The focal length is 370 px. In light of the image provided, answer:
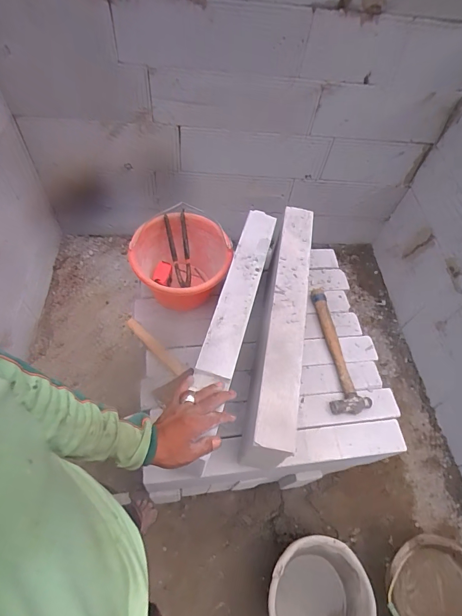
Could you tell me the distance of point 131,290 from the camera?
1.617 metres

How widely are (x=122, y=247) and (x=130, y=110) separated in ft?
1.991

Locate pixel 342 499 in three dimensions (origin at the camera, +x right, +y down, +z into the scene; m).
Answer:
(0.406, 0.696, 1.340)

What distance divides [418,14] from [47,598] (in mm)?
1457

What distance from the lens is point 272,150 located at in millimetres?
1414

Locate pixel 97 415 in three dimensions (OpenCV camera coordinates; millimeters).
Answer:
(-189, 152, 521)

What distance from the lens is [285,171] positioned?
1.473 metres

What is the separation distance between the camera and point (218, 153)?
1.443 metres

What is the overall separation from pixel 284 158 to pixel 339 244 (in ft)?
1.843

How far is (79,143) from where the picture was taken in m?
1.412

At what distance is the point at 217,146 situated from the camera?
1.413 m

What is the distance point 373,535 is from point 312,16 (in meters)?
1.656

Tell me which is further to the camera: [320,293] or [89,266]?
[89,266]

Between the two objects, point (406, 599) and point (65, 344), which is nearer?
point (406, 599)

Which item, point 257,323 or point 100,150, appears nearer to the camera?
point 257,323

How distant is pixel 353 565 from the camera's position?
1039 mm

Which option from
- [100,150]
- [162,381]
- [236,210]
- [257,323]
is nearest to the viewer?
[162,381]

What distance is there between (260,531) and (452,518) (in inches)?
25.82

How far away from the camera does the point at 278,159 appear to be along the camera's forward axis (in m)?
1.441

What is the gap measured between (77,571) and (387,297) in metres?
1.622

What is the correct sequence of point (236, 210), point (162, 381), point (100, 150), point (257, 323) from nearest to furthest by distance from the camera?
1. point (162, 381)
2. point (257, 323)
3. point (100, 150)
4. point (236, 210)

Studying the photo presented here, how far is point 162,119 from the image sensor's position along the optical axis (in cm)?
132.2

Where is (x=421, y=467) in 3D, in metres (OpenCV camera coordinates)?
(0.702, 0.588, 1.355)
